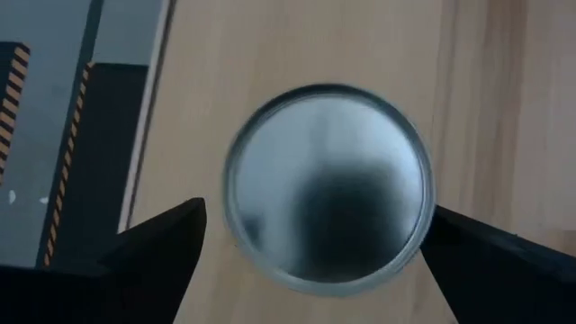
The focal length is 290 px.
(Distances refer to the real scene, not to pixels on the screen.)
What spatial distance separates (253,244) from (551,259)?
0.07 m

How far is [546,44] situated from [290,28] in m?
0.19

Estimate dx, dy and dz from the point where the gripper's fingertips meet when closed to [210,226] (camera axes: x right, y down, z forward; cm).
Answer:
(-6.4, 2.3, 8.7)

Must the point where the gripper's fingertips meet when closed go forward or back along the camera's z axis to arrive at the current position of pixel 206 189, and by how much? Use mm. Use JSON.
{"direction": "forward", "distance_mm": 91}

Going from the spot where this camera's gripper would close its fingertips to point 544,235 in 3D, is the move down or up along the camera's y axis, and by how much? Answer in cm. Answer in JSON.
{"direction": "down", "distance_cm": 3.1}

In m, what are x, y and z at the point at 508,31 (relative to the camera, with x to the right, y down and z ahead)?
(0.169, -0.103, 0.223)

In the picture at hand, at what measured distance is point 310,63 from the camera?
0.655 ft

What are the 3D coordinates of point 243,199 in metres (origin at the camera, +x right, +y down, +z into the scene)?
(-0.015, 0.011, 0.095)

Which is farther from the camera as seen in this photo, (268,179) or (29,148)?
(29,148)

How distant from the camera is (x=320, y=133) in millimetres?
95

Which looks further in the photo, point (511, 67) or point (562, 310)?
point (511, 67)

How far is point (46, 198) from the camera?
46.41 inches

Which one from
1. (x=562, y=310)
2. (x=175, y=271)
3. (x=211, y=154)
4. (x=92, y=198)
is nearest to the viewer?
(x=562, y=310)

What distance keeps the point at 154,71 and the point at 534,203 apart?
0.30 meters

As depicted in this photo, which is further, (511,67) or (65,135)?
(65,135)

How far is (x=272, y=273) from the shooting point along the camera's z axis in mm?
89

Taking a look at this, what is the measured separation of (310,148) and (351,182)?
0.055 ft

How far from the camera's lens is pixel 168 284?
0.258 feet

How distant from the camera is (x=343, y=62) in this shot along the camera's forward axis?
0.20 meters

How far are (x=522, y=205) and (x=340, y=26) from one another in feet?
0.60

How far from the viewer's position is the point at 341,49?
19.8 centimetres

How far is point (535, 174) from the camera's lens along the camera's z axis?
0.683 ft

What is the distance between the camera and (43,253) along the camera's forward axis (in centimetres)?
113.7

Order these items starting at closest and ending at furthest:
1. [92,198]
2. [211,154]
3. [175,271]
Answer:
[175,271] < [211,154] < [92,198]

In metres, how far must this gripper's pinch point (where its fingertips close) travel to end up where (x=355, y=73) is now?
0.12

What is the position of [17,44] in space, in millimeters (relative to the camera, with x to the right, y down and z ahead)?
(-1231, -544, 1308)
